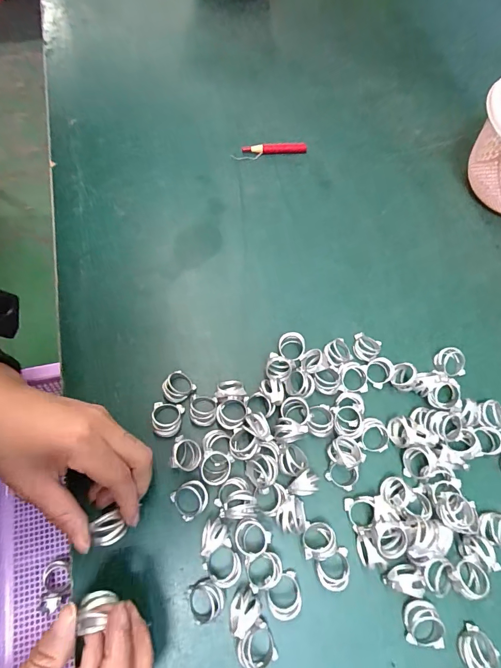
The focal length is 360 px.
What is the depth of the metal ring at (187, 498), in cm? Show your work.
Opposite edges: (177, 510), (206, 488)
Physical size across the line of sight ≈ 2.6 cm
Apparent size = √((206 - 177)² + (510 - 488)²) = 36 px
Distance = focal length · physical size / apparent size = 360 · 2.6 / 36 = 26.0 cm
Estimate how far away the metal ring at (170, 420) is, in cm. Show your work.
Opposite edges: (166, 402), (166, 438)
Physical size across the line of sight ≈ 2.8 cm
Apparent size = 438 - 402 = 36 px
Distance = focal length · physical size / apparent size = 360 · 2.8 / 36 = 28.0 cm
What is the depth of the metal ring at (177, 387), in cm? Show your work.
Opposite edges: (165, 399), (188, 378)
Physical size across the line of sight ≈ 2.6 cm
Apparent size = √((188 - 165)² + (399 - 378)²) = 31 px
Distance = focal length · physical size / apparent size = 360 · 2.6 / 31 = 30.2 cm
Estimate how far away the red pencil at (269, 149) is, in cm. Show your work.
Opposite edges: (241, 150), (307, 148)
Physical size across the line of sight ≈ 7.5 cm
Apparent size = √((307 - 241)² + (150 - 148)²) = 66 px
Distance = focal length · physical size / apparent size = 360 · 7.5 / 66 = 40.9 cm
